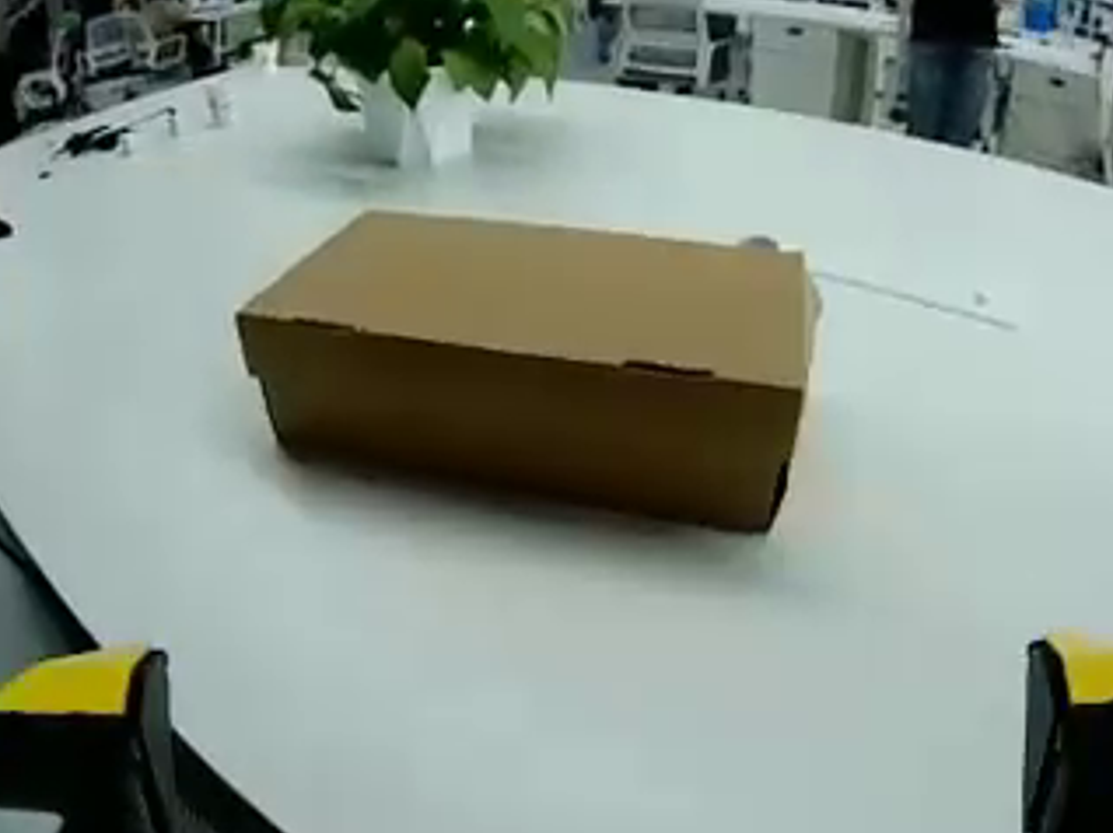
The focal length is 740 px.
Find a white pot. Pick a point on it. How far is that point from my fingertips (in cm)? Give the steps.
Where the fingertips would meet: pixel (648, 635), depth ≈ 12.8 cm
White pot: pixel (432, 134), depth ≈ 88.3 cm
Ahead = object depth − fingertip depth = 88.3 − 12.8 = 75.5 cm
Right of the fingertips ≈ -20.4 cm
Down from the fingertips ≈ -30.4 cm
Distance = √(ahead² + right² + down²) = √(75.5² + (-20.4)² + (-30.4)²) = 83.9 cm
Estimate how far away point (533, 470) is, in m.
0.377
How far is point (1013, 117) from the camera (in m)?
2.651
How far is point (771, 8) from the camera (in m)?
3.158
